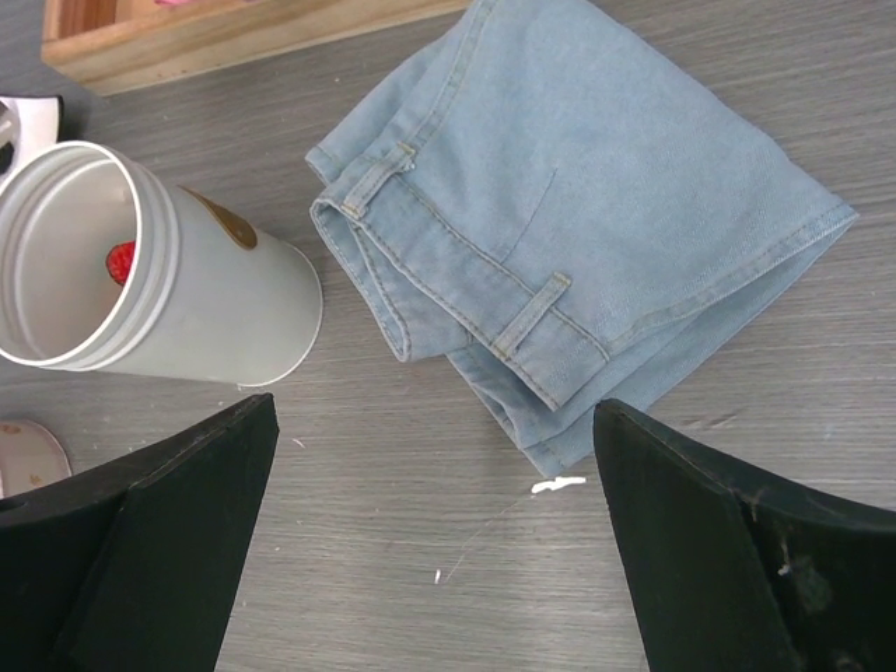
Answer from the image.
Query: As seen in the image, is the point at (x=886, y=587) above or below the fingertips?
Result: In the image, the point at (x=886, y=587) is below the fingertips.
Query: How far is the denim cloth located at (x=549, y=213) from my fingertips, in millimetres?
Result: Around 204 mm to the denim cloth located at (x=549, y=213).
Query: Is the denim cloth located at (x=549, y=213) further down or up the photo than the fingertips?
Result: The denim cloth located at (x=549, y=213) is further up in the photo.
